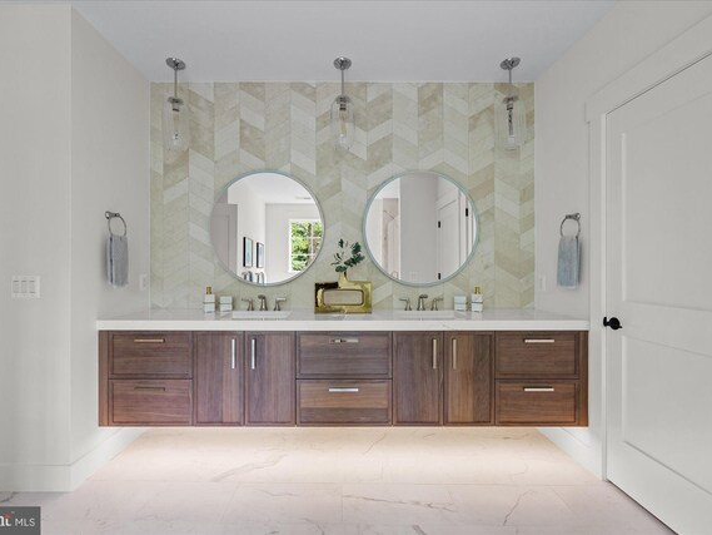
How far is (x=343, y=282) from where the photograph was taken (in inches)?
132

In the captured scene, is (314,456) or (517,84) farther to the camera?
(517,84)

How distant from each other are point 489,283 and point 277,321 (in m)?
1.57

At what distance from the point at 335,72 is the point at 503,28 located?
111 centimetres

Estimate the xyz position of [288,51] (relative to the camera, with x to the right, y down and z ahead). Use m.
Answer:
(-0.41, -1.31, 3.01)

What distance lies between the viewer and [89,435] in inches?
106

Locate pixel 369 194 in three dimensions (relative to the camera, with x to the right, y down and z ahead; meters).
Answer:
(0.10, -0.51, 3.48)

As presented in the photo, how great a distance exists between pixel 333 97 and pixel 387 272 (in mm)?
1291

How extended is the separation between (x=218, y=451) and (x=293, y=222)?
1.57 meters

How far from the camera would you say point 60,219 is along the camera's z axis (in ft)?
8.23

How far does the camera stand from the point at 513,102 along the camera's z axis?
315 cm

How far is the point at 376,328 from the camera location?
2.77m

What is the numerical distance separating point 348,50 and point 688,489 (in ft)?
9.21

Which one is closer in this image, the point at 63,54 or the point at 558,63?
the point at 63,54

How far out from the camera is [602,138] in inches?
103

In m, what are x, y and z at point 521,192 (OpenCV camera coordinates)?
(1.17, -0.53, 3.49)

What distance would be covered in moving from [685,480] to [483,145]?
2.30 meters

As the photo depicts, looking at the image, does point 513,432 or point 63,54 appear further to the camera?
point 513,432

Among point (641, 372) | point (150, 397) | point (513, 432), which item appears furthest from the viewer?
point (513, 432)

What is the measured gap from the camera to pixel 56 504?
93.7 inches

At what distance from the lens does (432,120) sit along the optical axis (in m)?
3.48

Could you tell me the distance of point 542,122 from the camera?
11.1ft

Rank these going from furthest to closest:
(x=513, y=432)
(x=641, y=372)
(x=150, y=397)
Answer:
(x=513, y=432) → (x=150, y=397) → (x=641, y=372)
